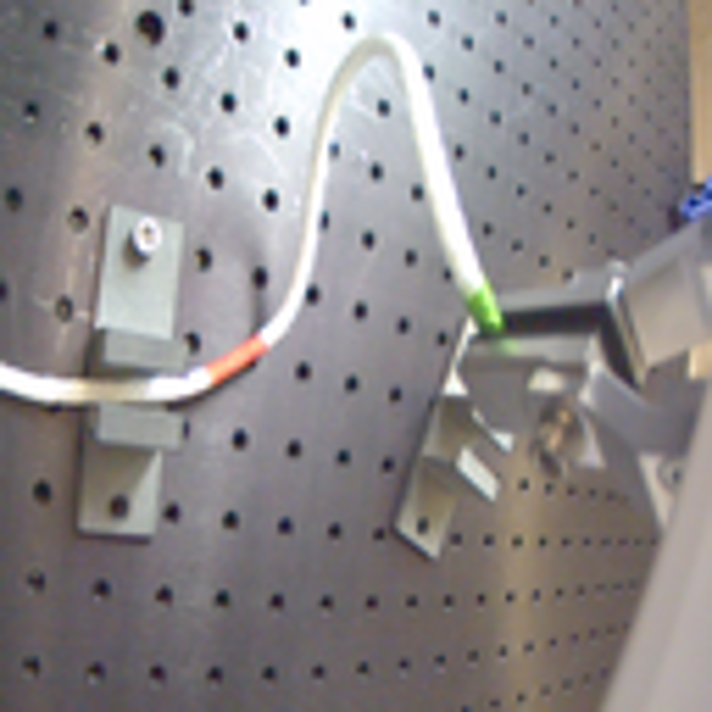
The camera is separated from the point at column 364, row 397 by 0.26 m.
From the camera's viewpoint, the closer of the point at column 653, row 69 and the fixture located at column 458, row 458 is the fixture located at column 458, row 458.
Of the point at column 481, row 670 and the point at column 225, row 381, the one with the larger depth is the point at column 481, row 670.
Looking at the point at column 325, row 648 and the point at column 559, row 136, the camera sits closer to the point at column 325, row 648.
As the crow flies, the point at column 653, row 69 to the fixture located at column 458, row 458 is 0.34 m.
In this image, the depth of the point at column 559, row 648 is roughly 0.35 m.
